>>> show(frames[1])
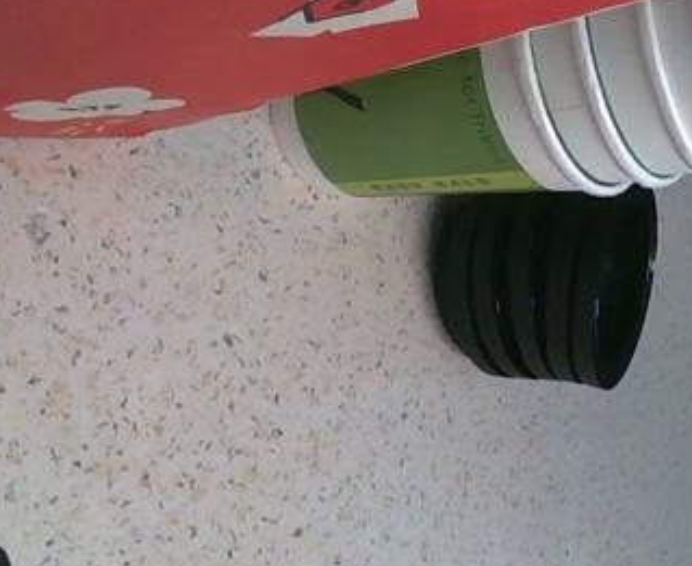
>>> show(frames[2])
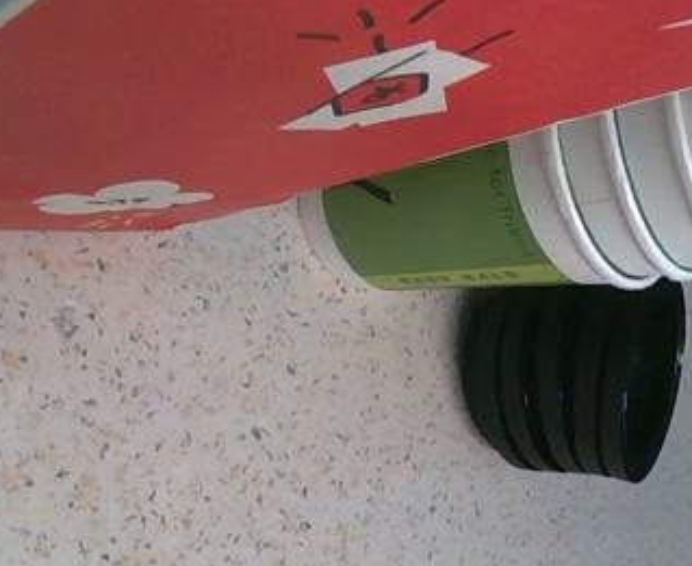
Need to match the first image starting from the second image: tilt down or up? Down
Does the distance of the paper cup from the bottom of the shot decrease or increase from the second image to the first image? Increase
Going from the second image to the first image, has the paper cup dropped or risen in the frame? Risen
